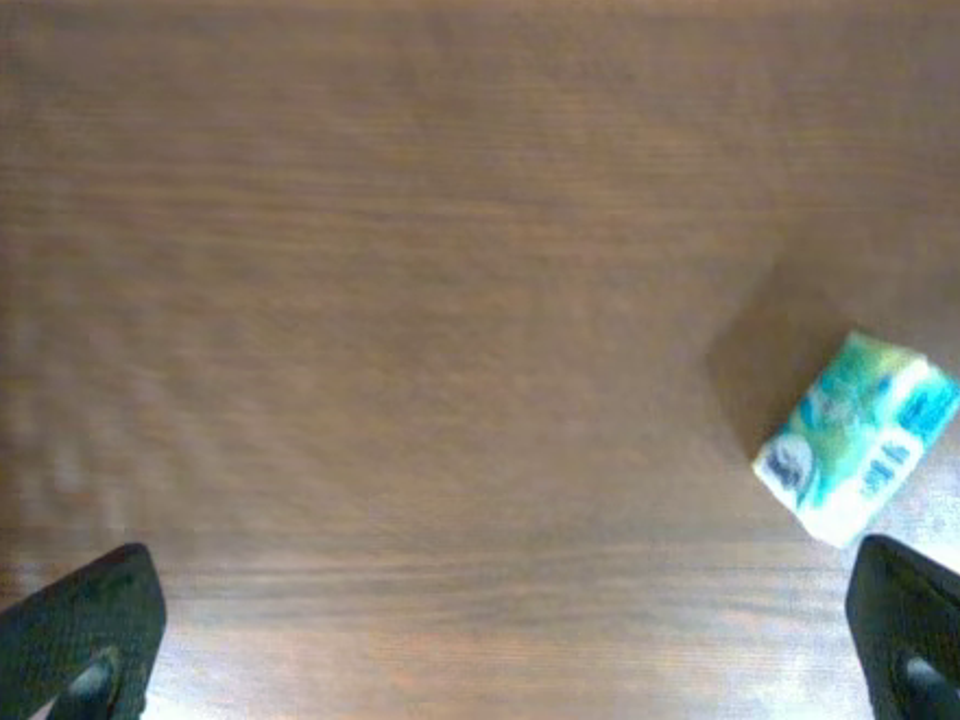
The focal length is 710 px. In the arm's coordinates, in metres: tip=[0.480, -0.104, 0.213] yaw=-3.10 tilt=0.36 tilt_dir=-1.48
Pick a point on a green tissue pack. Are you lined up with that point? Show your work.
Green tissue pack: pixel (873, 413)
Where the gripper would land: (517, 359)
Offset right in the picture ≈ 0.134 m
Offset up in the picture ≈ -0.013 m
Picture right, in the arm's axes = (cos(yaw), sin(yaw)) = (cos(-3.10), sin(-3.10)) = (-0.999, -0.042)
Picture up, in the arm's axes = (-sin(yaw), cos(yaw)) = (0.042, -0.999)
Move = offset right * picture right + offset up * picture up = 0.134 * (-0.999, -0.042) + (-0.013) * (0.042, -0.999) = (-0.134, 0.007) m
Goal = tip + move = (0.480, -0.104) + (-0.134, 0.007) = (0.346, -0.097) m
Distance to move = sqrt((-0.134)^2 + 0.007^2) = 0.134 m
Lined up (within 0.02 m)? 0.134 >= 0.02, so no
